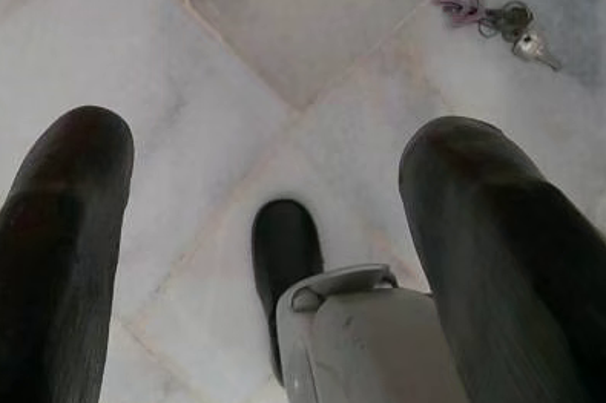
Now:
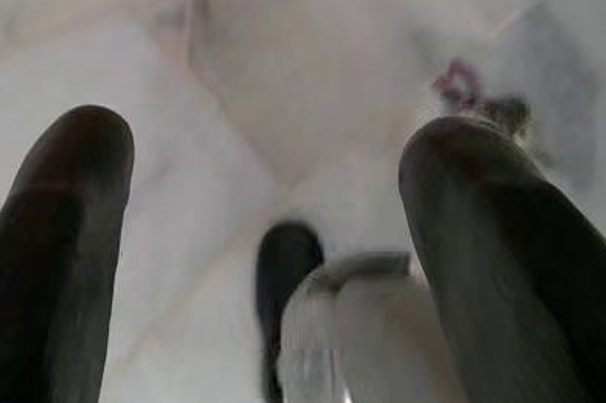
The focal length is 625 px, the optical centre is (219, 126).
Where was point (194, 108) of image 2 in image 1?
[200, 43]
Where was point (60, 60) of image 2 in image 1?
[67, 10]
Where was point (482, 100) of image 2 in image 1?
[484, 10]
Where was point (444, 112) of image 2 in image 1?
[446, 25]
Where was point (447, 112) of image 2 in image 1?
[449, 25]
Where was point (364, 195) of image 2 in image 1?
[374, 113]
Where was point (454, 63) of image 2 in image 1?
out of view
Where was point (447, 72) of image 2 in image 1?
out of view
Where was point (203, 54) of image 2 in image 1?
out of view
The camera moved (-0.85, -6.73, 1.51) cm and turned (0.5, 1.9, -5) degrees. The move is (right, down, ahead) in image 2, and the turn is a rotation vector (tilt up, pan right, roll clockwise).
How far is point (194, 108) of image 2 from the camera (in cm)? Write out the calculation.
Match in image 1: (200, 43)
Lens distortion: small
Without the rotation = (200, 43) rotated by (-0.5, -1.9, 5) degrees = (186, 46)
Shift in y = 46 - 108 = -62 px
Pixels from centre = 46 - 126 = -80 px
Depth = (focal length * move down - pixels from centre * move ahead) / shift = (625 * (-6.73) - (-80) * 1.51) / (-62) = (-4206.25 - (-120.8)) / (-62) = -4085.45 / (-62) = 65.9 cm
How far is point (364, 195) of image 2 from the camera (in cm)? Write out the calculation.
Match in image 1: (374, 113)
Lens distortion: small
Without the rotation = (374, 113) rotated by (-0.5, -1.9, 5) degrees = (352, 131)
Shift in y = 131 - 195 = -64 px
Pixels from centre = 131 - 126 = 5 px
Depth = (focal length * move down - pixels from centre * move ahead) / shift = (625 * (-6.73) - 5 * 1.51) / (-64) = (-4206.25 - 7.55) / (-64) = -4213.8 / (-64) = 65.8 cm
